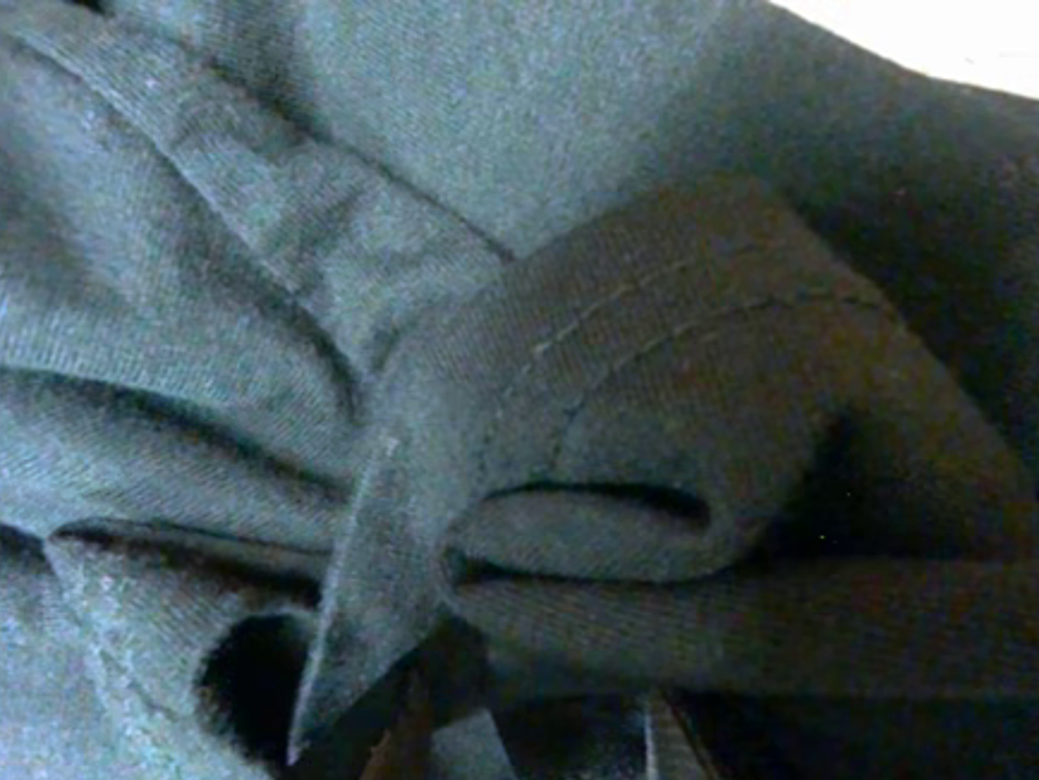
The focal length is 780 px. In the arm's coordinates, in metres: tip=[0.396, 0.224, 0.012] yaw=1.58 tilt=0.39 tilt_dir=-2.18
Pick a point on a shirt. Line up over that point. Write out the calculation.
Shirt: pixel (688, 455)
Spot straight below the gripper: (534, 712)
Error right in the image ≈ 0.017 m
Error up in the image ≈ 0.035 m
Image right, in the arm's axes = (cos(yaw), sin(yaw)) = (cos(1.58), sin(1.58)) = (-0.009, 1.000)
Image up, in the arm's axes = (-sin(yaw), cos(yaw)) = (-1.000, -0.009)
Move = error right · image right + error up · image up = 0.017 · (-0.009, 1.000) + 0.035 · (-1.000, -0.009) = (-0.035, 0.017) m
New position = tip + move = (0.396, 0.224) + (-0.035, 0.017) = (0.361, 0.241) m
Length of the move = √((-0.035)² + 0.017²) = 0.039 m
Already lined up (within 0.02 m)? 0.039 ≥ 0.02, so no
